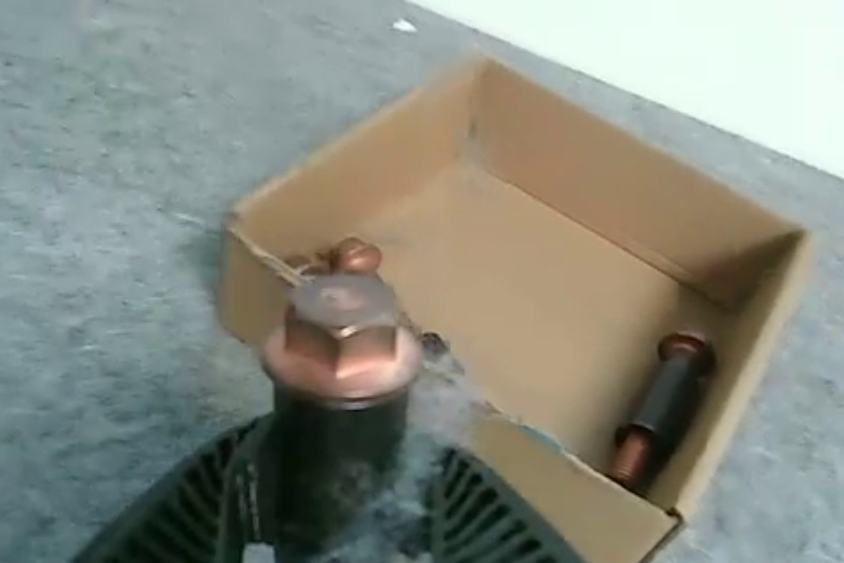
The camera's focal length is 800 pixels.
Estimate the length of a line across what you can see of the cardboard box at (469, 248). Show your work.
Physical size ≈ 15.3 cm
Edges: (320, 150), (735, 425)
Size in pixels = sqrt((735 - 320)^2 + (425 - 150)^2) = 498 px
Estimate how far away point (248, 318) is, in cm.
26.0
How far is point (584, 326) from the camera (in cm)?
30.8
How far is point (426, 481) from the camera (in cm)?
10.7
